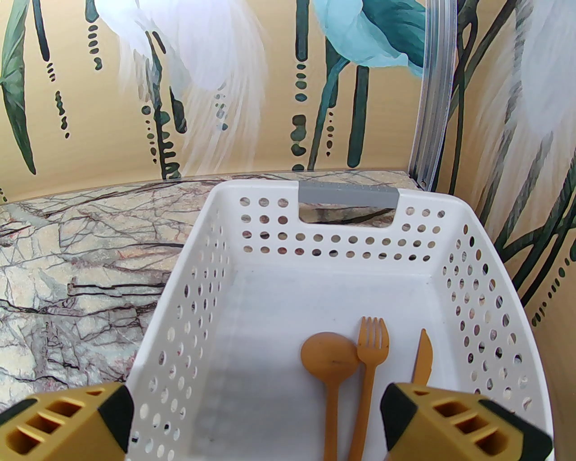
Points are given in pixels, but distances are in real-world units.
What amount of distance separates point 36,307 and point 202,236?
8.18 inches

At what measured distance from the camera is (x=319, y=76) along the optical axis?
0.363 m

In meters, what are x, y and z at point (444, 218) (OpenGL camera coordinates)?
(0.152, 0.012, -0.214)

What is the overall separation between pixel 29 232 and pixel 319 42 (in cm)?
48.2

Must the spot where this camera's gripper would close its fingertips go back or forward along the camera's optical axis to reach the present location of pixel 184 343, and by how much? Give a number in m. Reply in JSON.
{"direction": "forward", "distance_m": 0.072}

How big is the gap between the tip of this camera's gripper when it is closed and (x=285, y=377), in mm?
111

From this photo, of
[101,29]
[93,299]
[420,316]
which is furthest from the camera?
[101,29]

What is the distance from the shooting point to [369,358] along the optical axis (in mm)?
182

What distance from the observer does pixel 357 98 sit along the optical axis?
0.382m

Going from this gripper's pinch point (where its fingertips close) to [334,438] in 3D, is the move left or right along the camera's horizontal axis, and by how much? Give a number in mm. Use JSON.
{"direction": "right", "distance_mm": 44}

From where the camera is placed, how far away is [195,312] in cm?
18.0

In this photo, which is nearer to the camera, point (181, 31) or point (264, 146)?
point (181, 31)

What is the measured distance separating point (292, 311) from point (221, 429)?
108mm

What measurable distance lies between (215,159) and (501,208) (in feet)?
1.322

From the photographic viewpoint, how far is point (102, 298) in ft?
0.815

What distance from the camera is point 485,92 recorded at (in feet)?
0.860

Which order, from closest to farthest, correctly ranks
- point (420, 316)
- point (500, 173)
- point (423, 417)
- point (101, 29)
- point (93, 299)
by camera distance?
point (423, 417)
point (420, 316)
point (93, 299)
point (500, 173)
point (101, 29)

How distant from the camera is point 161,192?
1.271 feet

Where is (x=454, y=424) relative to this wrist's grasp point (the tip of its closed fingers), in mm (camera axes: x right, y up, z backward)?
(48, -1, 38)

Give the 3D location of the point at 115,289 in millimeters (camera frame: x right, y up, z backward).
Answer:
(-136, -53, -258)

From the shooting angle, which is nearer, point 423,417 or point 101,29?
point 423,417

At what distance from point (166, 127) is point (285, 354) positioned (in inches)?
13.48

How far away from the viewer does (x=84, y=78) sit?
0.333 m

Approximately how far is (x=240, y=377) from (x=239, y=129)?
32.9cm

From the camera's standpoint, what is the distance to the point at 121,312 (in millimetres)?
237

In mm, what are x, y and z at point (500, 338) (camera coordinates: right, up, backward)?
(151, -66, -131)
